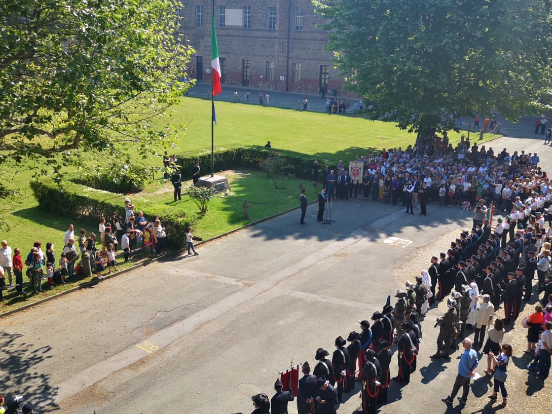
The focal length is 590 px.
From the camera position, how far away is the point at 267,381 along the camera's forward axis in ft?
41.5

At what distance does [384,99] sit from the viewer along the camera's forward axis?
33.7 meters

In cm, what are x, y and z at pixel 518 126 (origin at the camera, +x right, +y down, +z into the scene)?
(2028, -672, 4954)

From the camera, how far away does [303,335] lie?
48.6 ft

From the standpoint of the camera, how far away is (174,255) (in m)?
20.5

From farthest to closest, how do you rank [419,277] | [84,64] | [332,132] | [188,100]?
[188,100], [332,132], [419,277], [84,64]

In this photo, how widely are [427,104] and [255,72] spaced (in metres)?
41.4

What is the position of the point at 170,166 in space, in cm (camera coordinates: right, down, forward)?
(-365, -139, 2041)

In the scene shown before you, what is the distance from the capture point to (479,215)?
22750 millimetres

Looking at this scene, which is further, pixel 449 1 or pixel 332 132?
pixel 332 132

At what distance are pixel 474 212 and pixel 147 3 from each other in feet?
52.5

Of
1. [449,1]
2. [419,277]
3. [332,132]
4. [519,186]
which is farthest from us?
[332,132]

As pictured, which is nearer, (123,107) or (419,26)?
(123,107)

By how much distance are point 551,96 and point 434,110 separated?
10654mm

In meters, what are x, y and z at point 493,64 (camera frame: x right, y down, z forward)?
(11.31, -7.40, 30.97)

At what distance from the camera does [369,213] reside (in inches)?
1035

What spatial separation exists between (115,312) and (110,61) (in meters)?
6.64

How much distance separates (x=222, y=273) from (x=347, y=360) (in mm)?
7709

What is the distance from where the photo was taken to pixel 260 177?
105ft

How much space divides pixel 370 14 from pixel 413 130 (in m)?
7.12

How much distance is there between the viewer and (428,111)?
1280 inches

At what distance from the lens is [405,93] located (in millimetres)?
32766

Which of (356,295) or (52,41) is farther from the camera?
(356,295)
